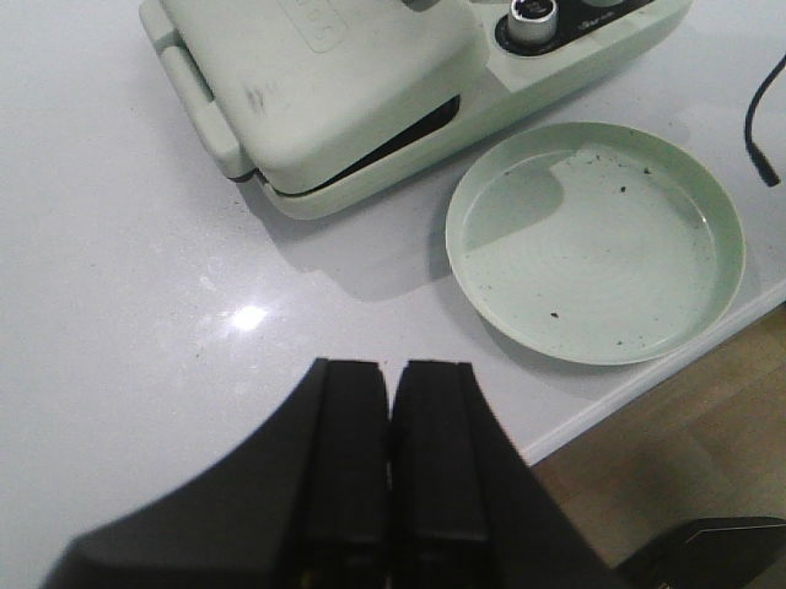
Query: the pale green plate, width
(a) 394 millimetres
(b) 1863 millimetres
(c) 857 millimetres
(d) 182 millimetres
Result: d
